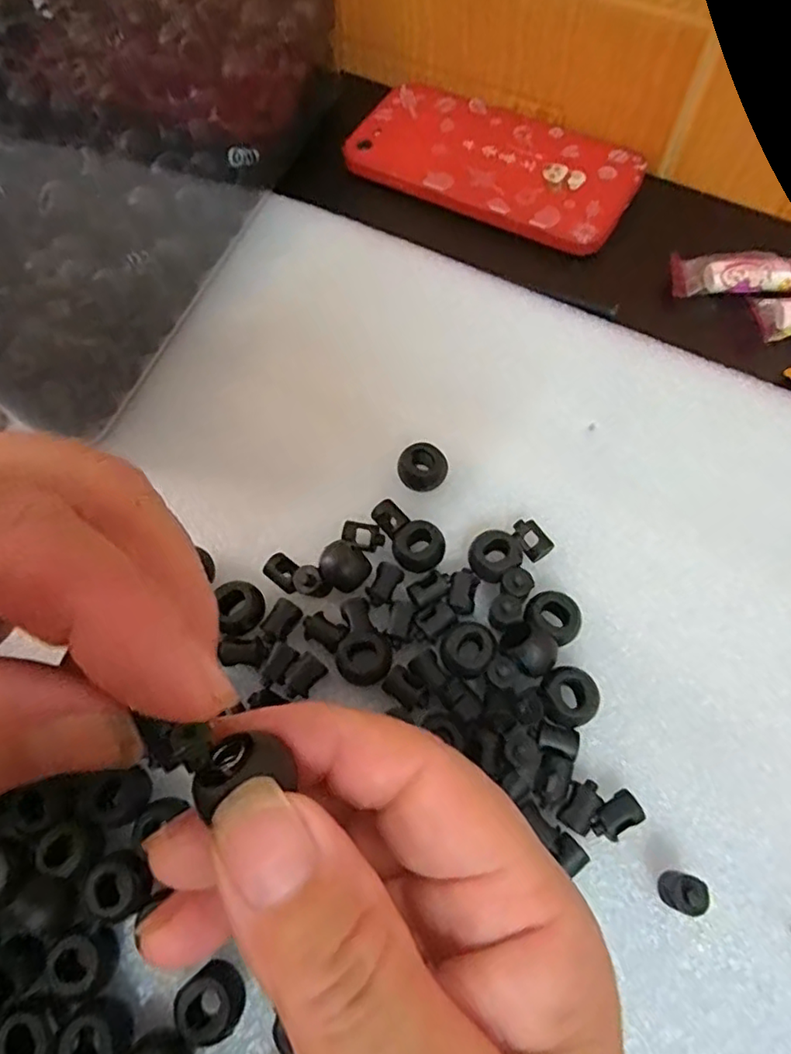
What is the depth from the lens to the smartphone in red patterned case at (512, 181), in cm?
30.2
